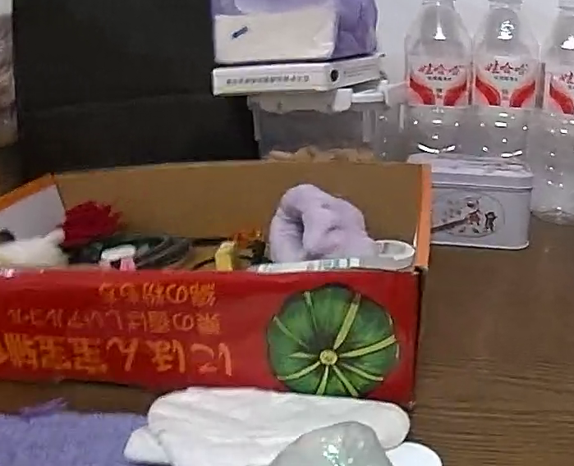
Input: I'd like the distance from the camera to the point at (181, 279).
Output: approximately 26.0 centimeters
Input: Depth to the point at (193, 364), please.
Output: approximately 27.6 centimeters
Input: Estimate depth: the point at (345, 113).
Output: approximately 47.3 centimeters
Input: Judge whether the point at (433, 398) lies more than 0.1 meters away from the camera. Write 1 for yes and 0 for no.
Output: 1
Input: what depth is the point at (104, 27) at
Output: approximately 53.1 centimeters
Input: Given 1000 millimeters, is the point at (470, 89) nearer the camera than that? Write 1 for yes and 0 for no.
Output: 1
